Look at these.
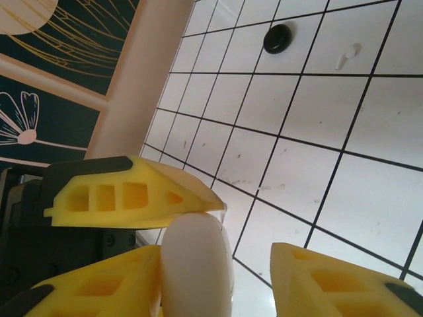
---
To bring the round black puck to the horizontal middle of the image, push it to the left.
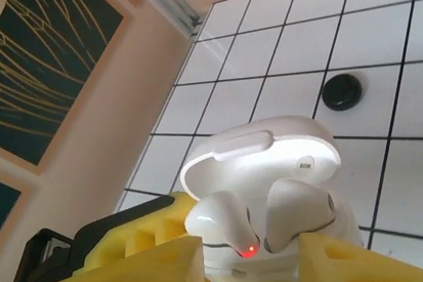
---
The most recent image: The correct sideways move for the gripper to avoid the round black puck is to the left.
